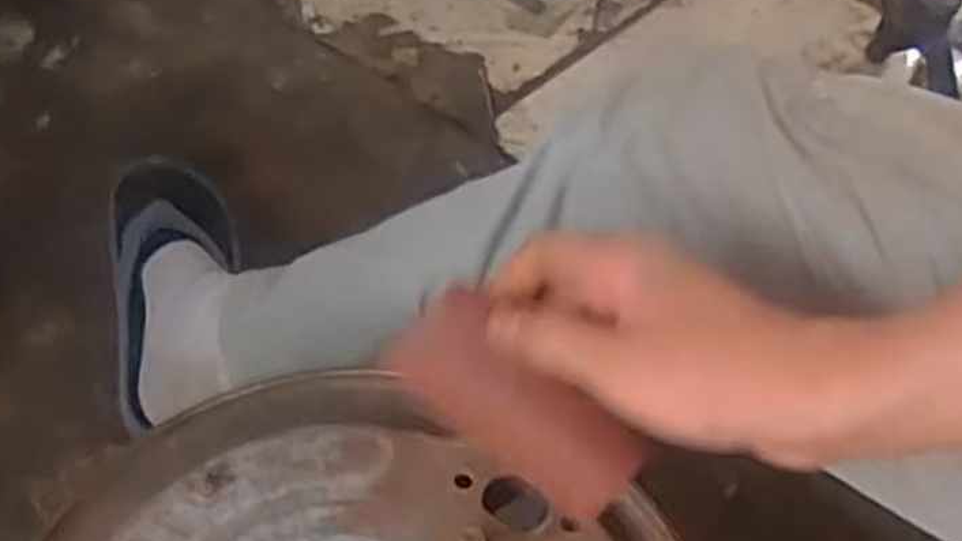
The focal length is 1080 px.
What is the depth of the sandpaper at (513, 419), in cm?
41.5
